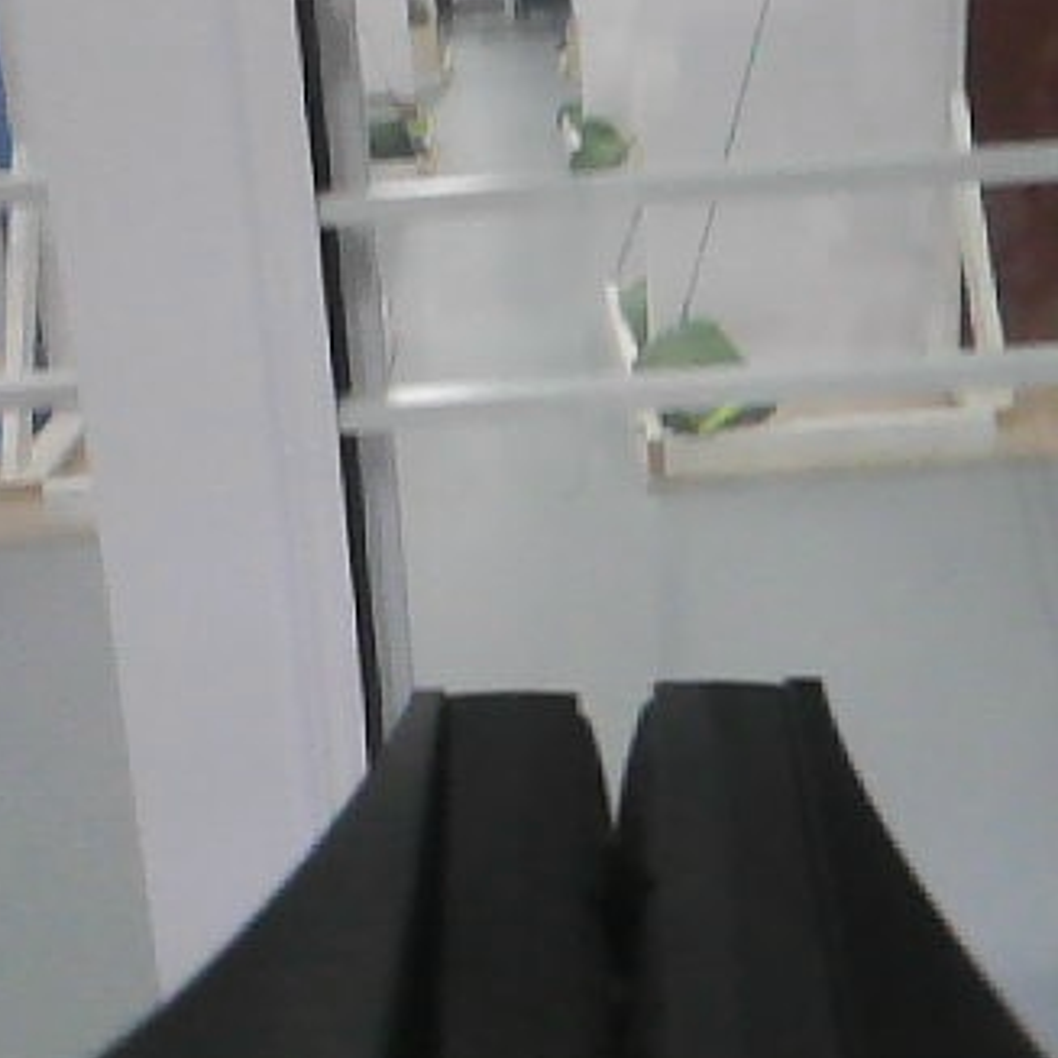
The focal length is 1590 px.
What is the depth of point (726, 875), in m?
0.091
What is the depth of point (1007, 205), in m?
0.490
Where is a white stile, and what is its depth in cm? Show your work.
Pixel: (160, 331)
Edges: (68, 334), (321, 293)
Span in the image = √((321 - 68)² + (334 - 293)²) = 256 px
True span ≈ 7.9 cm
Depth = focal length × true span / span in the image = 1590 × 7.9 / 256 = 49.1 cm
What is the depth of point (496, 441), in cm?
52.2
